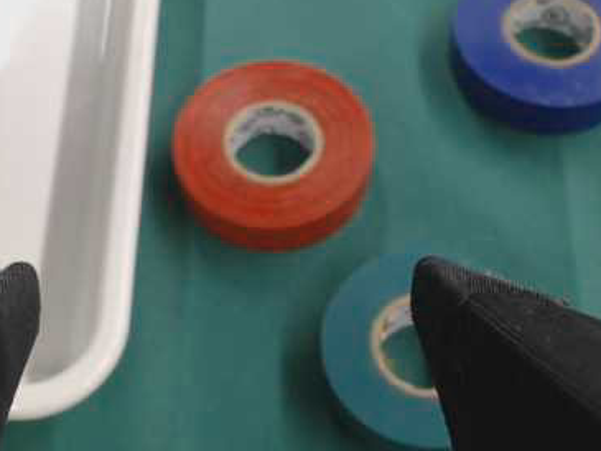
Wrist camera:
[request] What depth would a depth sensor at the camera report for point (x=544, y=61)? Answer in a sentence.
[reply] That's 16.2 in.
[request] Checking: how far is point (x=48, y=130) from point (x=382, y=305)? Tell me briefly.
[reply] Looks like 6.0 in.
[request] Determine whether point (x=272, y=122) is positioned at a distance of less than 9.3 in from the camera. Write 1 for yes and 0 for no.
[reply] 0
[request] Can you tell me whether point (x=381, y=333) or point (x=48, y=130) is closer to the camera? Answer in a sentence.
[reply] I'd say point (x=381, y=333).
